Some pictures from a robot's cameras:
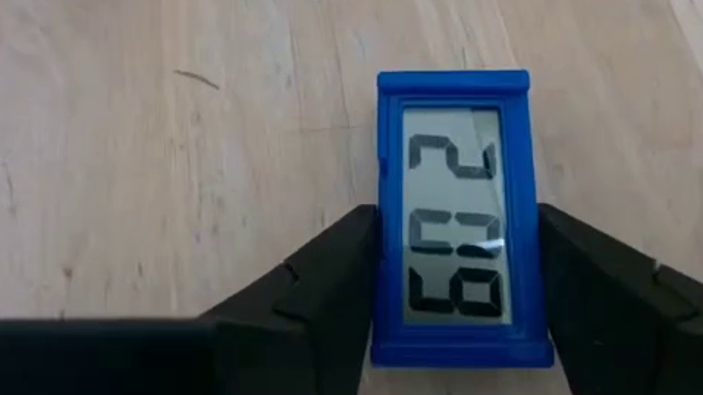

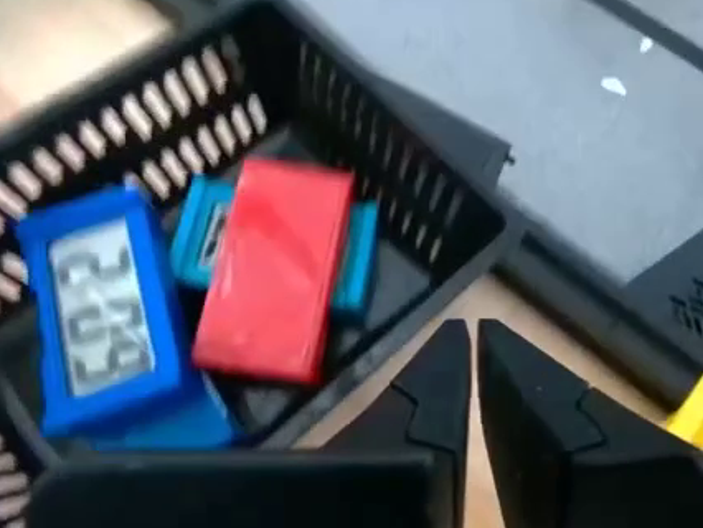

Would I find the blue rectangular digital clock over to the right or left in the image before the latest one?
right
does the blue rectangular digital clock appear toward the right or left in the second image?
left
